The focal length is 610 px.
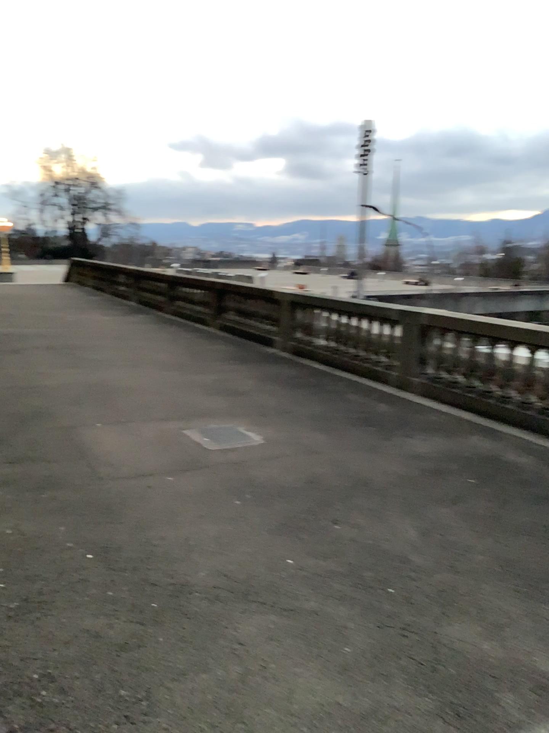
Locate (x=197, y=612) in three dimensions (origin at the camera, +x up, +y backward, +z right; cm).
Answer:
(-119, -286, -36)

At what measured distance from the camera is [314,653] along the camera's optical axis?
263 cm

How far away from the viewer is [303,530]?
3781 millimetres

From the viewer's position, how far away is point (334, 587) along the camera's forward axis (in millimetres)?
3152

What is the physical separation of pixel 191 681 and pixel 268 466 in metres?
2.48

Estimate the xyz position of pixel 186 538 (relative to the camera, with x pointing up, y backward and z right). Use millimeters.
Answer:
(-1055, -3576, -514)

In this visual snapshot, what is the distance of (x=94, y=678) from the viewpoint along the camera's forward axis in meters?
2.40

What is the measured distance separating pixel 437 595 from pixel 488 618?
269 mm

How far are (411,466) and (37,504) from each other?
9.38 ft

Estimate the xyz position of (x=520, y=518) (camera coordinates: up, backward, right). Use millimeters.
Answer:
(-1086, -4141, 1681)

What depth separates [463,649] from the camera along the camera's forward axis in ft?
8.91

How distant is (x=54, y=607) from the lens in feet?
9.32

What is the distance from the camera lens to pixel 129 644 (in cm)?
261

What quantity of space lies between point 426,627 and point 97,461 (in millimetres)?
2860

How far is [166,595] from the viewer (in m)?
2.98

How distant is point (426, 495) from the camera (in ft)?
14.5
